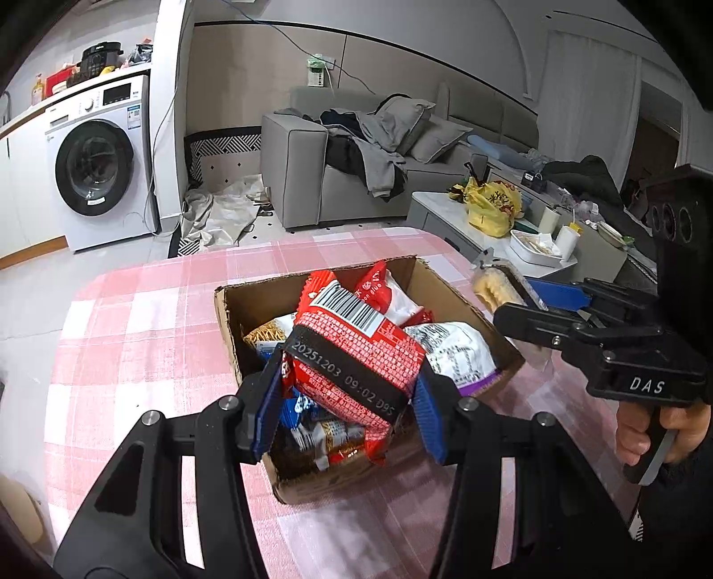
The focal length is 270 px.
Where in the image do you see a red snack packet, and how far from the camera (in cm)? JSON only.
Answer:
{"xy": [352, 352], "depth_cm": 11.4}

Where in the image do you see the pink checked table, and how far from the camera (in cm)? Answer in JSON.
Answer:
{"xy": [133, 320], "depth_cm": 33.6}

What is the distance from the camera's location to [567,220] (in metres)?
1.230

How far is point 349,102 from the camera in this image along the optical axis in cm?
214.5

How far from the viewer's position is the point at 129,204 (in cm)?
136.7

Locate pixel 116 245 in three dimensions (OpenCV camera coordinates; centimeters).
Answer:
(-168.7, -24.7, 143.6)

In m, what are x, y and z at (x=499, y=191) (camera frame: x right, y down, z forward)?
(0.817, -0.484, 1.288)

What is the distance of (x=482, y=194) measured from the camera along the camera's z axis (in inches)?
47.61

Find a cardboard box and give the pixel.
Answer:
(227, 320)

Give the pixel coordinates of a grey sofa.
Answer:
(345, 197)

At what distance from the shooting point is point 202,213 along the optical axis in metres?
1.778

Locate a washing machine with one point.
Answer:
[98, 165]

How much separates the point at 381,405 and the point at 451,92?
3.486 m

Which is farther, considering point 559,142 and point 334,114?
point 559,142

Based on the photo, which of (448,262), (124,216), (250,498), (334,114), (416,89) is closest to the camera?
(250,498)

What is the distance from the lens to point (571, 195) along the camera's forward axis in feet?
4.703

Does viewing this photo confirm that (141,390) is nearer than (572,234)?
Yes

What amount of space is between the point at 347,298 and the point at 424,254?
1.779 ft

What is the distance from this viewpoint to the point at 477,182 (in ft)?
4.005

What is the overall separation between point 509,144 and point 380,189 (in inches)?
120.79

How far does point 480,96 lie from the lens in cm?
266.4

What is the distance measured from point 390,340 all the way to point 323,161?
64.57 inches
